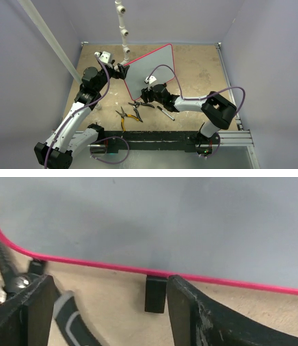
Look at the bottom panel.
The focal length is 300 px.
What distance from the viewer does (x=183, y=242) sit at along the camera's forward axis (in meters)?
0.158

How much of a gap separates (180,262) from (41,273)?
0.344 ft

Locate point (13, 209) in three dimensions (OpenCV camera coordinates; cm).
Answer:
(-7.2, -2.7, 14.9)

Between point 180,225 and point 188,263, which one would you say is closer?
point 180,225

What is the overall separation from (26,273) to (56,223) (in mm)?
75

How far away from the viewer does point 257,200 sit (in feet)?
0.409

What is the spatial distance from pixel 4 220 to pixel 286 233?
5.68 inches

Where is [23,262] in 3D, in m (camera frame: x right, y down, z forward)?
(-0.096, 0.001, 0.217)

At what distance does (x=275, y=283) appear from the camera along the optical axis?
0.181 meters

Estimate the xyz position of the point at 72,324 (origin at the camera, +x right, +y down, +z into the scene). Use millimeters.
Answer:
(-53, 43, 201)

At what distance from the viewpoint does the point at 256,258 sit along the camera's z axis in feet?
0.530

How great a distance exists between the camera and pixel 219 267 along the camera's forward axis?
0.174 m

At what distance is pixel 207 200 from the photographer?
12.8 cm

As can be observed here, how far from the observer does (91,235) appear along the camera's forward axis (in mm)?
160

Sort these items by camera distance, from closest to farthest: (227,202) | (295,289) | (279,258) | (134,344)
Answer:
(227,202)
(279,258)
(295,289)
(134,344)

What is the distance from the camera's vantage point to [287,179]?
0.114m

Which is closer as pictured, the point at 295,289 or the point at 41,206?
the point at 41,206

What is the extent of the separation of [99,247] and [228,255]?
7.1 cm

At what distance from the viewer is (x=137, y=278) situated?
0.214m

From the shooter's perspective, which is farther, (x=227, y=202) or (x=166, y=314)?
(x=166, y=314)

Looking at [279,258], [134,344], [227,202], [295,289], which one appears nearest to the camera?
[227,202]

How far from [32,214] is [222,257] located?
0.104 metres

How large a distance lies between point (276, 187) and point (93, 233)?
8.9 centimetres
